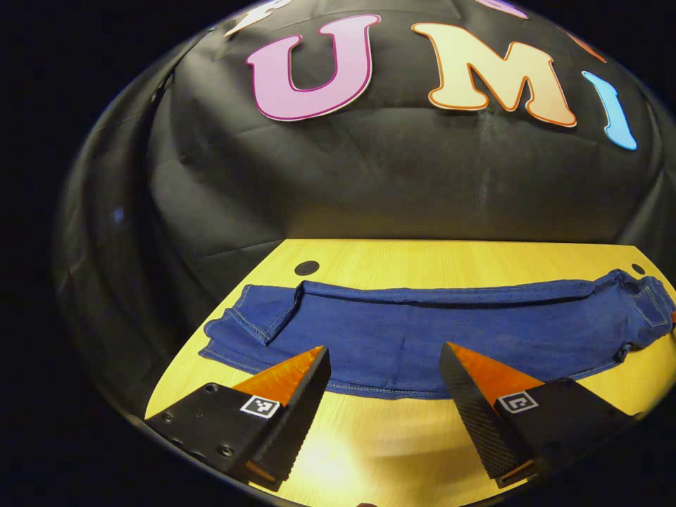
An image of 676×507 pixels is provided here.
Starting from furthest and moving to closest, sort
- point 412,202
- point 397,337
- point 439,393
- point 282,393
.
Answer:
point 412,202, point 397,337, point 439,393, point 282,393

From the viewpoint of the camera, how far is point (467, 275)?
361 mm

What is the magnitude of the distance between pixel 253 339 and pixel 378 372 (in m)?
0.198

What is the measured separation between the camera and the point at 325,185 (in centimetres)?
47.6

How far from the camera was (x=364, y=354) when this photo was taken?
0.256 m

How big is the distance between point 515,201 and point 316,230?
0.481 m

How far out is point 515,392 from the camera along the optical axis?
0.182 feet

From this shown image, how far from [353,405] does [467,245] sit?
438 mm

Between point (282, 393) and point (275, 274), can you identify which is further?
point (275, 274)

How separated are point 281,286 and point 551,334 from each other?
1.575 feet

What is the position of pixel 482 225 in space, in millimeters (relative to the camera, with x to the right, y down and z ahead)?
(319, -74, 424)

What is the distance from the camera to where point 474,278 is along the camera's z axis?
1.146ft

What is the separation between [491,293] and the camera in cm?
26.3

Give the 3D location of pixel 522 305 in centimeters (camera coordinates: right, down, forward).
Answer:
(27.6, 9.1, 24.8)

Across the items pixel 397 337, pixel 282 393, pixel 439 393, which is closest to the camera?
pixel 282 393

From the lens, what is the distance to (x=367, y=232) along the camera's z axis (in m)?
0.534

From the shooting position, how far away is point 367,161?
1.352ft

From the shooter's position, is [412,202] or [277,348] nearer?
[277,348]

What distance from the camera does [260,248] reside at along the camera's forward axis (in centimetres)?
63.1

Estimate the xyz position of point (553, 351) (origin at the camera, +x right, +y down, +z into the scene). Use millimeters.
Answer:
(268, 148, 161)

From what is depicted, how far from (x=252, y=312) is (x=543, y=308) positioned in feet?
1.582

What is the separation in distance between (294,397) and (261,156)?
0.522 metres
